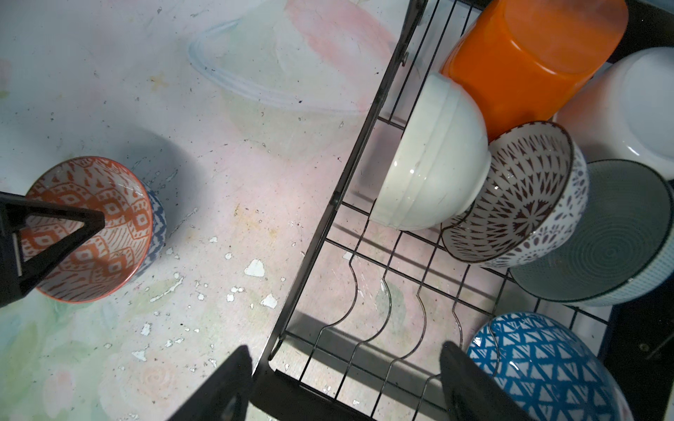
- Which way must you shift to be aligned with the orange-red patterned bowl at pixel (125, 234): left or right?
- Left
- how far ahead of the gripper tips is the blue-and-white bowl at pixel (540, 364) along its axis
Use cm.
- 5.9 cm
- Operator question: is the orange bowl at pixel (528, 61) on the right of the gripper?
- Yes
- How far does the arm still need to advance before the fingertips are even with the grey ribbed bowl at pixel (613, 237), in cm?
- 9.5 cm
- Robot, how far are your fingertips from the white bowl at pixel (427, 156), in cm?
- 11.5 cm
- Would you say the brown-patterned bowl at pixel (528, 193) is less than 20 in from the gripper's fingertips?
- Yes
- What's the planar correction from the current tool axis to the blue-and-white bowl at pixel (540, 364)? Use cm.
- 15.8 cm right, then 9.3 cm down
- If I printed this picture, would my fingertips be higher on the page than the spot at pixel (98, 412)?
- Yes
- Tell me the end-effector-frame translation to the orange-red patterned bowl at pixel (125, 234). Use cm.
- 21.1 cm left, then 2.8 cm down, then 13.4 cm forward
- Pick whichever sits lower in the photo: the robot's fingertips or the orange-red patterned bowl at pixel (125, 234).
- The robot's fingertips
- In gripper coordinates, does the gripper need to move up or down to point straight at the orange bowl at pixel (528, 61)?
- Up
